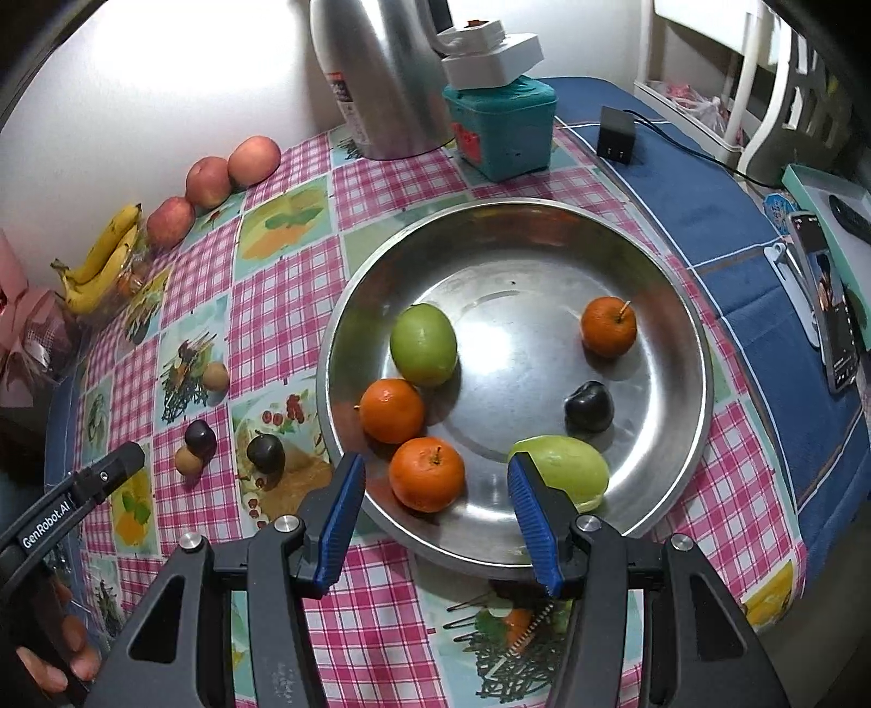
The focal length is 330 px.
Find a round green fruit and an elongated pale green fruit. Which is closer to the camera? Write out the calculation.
Round green fruit: pixel (423, 343), depth: about 17.6 cm
Elongated pale green fruit: pixel (566, 469), depth: about 14.1 cm
Comparison: 14.1 < 17.6
Closer to the camera: elongated pale green fruit
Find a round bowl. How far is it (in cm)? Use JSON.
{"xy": [681, 305], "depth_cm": 15.7}
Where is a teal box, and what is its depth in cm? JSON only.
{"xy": [501, 134], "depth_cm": 20.6}
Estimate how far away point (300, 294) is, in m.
0.251
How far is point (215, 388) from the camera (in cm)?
22.1
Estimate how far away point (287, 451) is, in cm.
20.7
